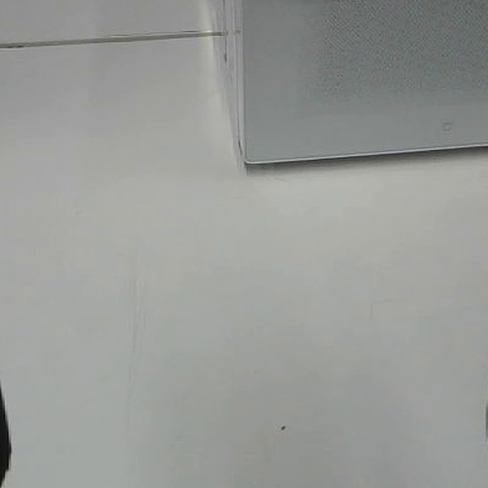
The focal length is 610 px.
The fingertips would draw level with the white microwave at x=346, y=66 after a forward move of 0.384m.
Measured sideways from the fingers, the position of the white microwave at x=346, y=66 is 0.078m right.
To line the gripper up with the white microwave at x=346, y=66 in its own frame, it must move 0.037m up.
